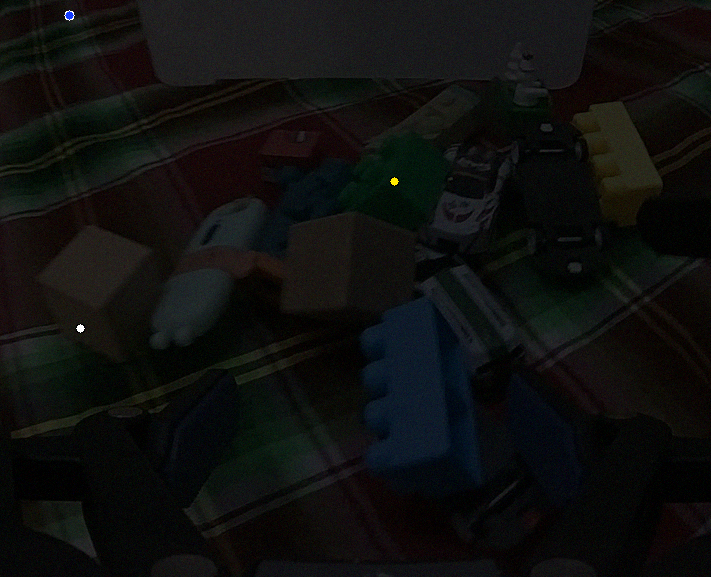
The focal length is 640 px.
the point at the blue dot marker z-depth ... 438 millimeters
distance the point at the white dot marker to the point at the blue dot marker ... 358 millimeters
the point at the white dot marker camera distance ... 197 millimeters
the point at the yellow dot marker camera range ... 204 millimeters
